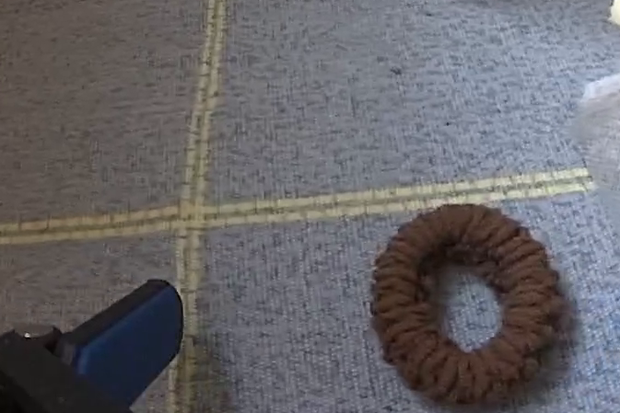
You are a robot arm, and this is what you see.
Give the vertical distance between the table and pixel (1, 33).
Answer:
0.0 in
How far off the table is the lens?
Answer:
5.9 in
